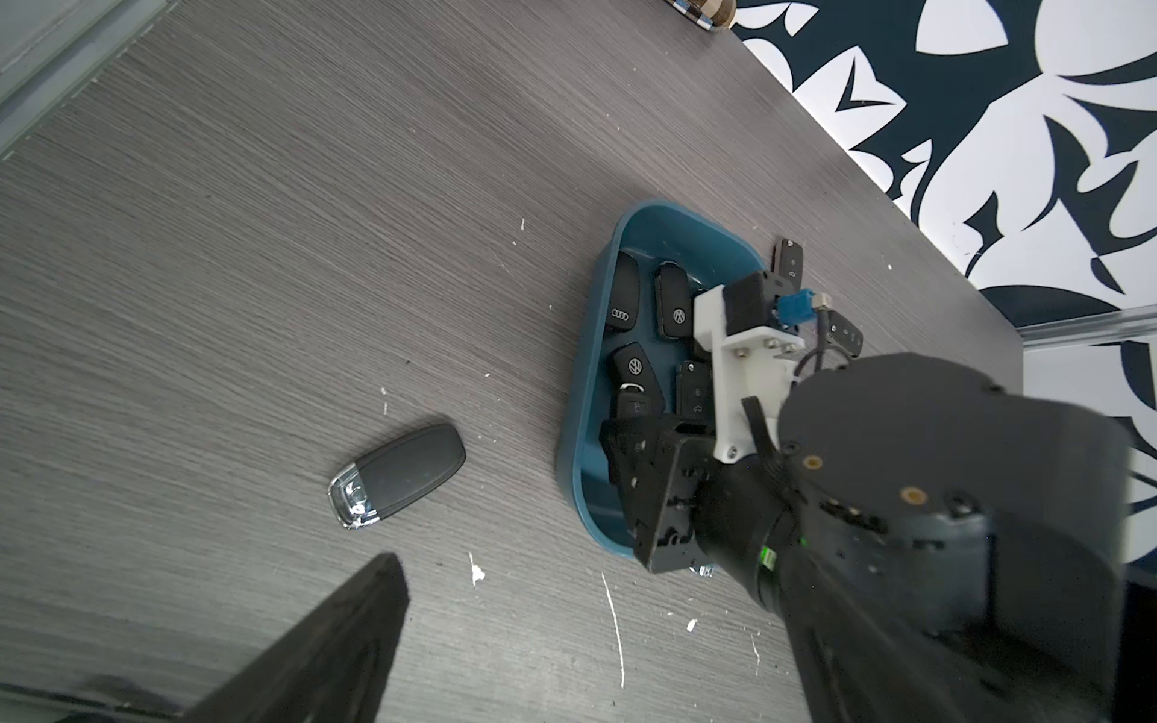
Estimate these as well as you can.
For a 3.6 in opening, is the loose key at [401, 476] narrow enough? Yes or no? yes
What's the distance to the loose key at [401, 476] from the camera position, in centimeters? around 25.3 cm
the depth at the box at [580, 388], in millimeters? around 277 mm
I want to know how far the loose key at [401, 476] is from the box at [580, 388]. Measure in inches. around 4.9 in
